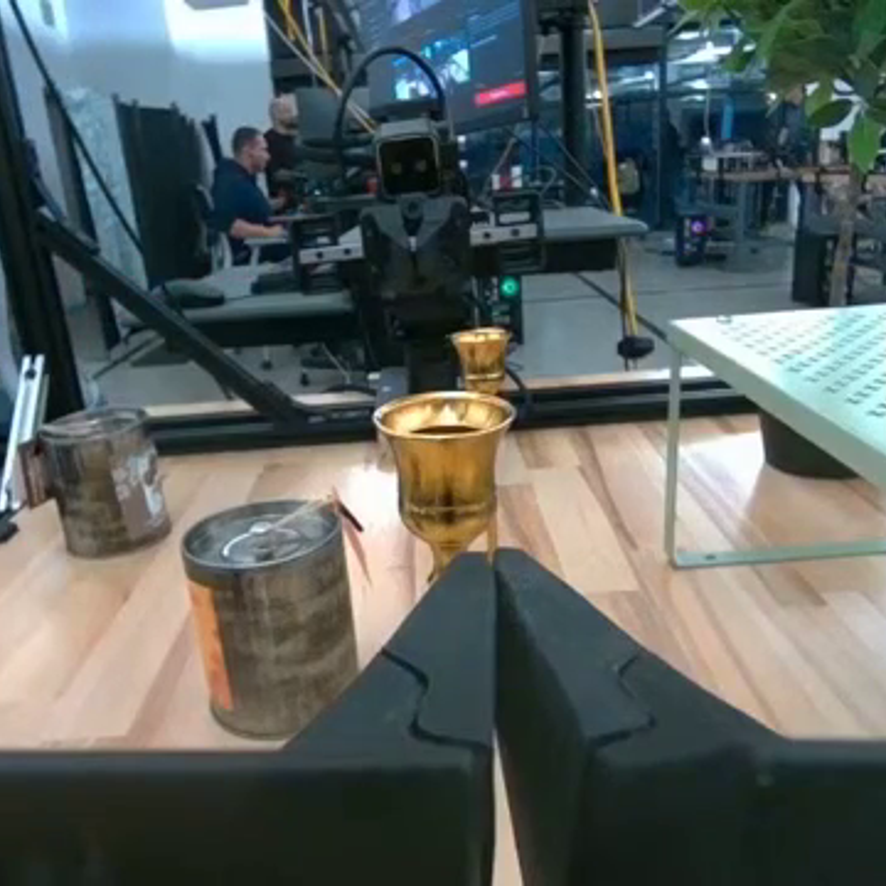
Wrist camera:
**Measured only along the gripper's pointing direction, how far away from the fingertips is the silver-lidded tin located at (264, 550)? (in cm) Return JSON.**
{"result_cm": 21.7}

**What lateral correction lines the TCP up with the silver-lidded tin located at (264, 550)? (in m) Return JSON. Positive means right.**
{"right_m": -0.077}

